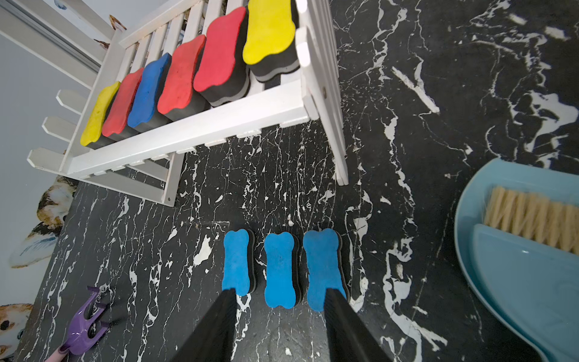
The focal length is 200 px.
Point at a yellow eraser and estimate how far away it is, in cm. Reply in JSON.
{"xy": [91, 133], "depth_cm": 20.5}
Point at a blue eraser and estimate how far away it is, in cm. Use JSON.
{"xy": [322, 243], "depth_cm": 20.8}
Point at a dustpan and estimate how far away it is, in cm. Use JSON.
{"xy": [511, 273], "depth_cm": 14.8}
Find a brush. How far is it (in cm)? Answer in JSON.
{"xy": [507, 210], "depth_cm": 16.4}
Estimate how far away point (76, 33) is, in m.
0.25
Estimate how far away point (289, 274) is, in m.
0.21
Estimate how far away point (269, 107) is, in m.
0.13
